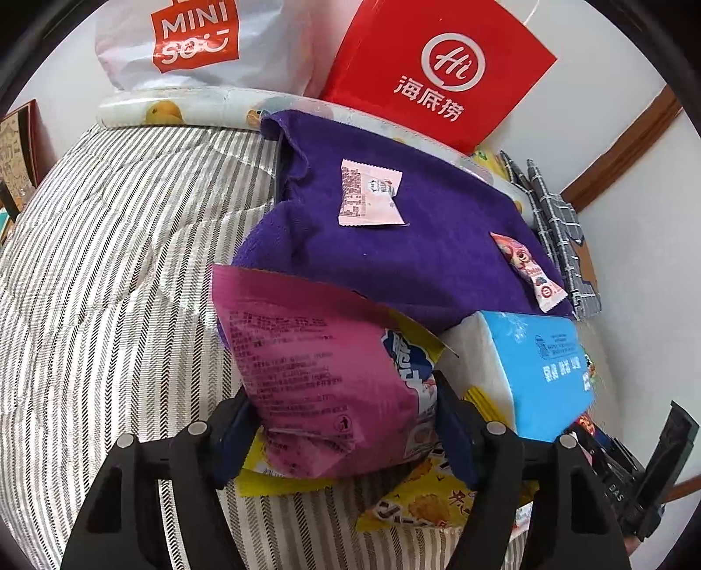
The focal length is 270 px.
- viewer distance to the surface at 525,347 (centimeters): 12.3
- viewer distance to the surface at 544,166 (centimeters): 45.4
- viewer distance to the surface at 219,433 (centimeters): 7.0
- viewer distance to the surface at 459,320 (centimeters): 14.4
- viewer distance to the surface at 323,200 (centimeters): 19.6
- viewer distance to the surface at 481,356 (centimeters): 12.6
